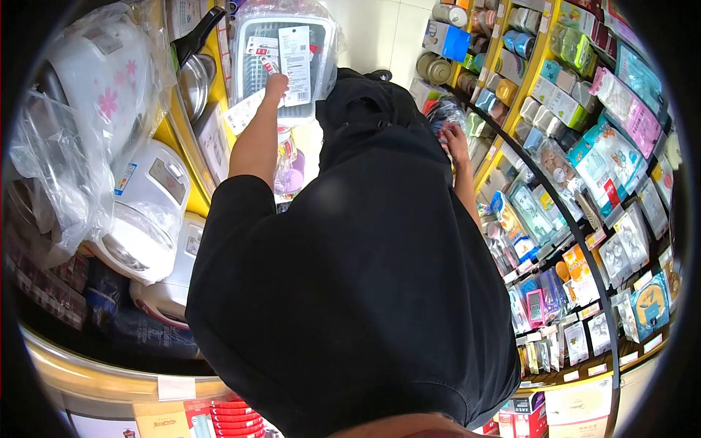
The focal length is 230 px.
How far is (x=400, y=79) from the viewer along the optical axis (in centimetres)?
110.7

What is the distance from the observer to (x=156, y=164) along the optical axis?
0.256 meters

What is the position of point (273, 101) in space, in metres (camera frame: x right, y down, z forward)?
(-0.159, -0.265, 0.434)

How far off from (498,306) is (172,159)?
536 millimetres

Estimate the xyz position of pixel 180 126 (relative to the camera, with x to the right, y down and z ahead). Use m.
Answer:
(-0.304, -0.173, 0.307)

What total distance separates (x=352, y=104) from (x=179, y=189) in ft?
1.410

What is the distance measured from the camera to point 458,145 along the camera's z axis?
474 millimetres

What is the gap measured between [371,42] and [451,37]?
444mm

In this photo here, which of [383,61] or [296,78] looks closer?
[296,78]

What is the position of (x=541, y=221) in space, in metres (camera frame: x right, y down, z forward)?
(0.871, 0.010, 0.704)

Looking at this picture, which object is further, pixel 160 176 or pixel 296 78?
pixel 296 78

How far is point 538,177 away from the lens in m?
0.652

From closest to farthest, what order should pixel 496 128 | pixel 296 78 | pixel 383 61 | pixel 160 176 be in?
pixel 160 176
pixel 296 78
pixel 496 128
pixel 383 61

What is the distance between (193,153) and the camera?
0.362 metres

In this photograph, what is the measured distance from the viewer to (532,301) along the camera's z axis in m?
0.727

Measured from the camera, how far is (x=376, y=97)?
0.478 metres

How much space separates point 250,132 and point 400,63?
112.2 cm

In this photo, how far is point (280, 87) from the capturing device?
481mm

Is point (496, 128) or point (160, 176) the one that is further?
point (496, 128)

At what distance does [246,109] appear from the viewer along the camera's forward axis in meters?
0.586

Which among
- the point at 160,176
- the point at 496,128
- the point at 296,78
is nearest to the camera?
the point at 160,176

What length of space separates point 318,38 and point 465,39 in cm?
79.7

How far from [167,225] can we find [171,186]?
72 mm
